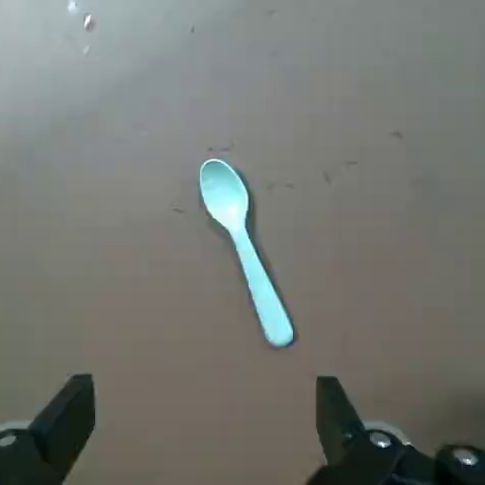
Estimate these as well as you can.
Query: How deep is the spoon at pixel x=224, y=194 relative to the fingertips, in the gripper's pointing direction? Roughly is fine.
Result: 14 centimeters
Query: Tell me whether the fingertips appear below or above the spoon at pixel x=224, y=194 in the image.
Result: below
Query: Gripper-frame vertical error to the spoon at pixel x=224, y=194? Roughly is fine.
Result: 8 centimeters up
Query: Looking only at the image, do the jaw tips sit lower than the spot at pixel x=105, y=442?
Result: no
